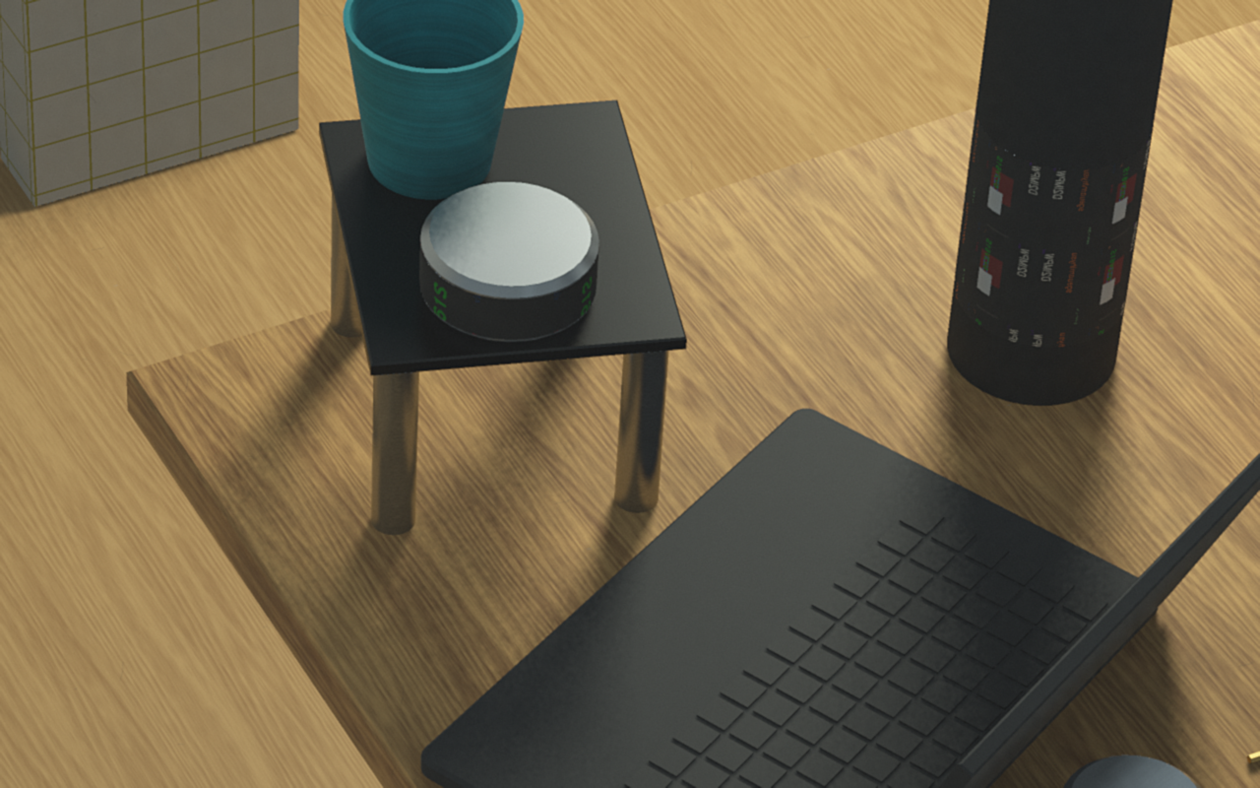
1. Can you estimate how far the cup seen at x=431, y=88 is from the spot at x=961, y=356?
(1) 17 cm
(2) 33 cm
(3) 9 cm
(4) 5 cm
(2)
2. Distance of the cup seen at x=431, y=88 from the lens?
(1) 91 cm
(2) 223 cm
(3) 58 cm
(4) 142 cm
(2)
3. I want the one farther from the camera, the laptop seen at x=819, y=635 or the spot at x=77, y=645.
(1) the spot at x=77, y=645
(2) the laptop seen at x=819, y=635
(1)
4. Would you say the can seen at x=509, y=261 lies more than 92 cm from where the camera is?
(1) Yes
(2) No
(1)
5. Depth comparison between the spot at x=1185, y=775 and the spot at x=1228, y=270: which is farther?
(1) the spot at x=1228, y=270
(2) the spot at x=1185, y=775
(1)
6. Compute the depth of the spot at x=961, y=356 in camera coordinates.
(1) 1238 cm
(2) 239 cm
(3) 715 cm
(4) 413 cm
(2)
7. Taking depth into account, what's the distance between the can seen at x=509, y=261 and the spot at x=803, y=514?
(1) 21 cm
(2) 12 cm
(1)
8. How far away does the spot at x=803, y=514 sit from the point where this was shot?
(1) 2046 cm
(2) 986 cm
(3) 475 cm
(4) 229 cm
(4)
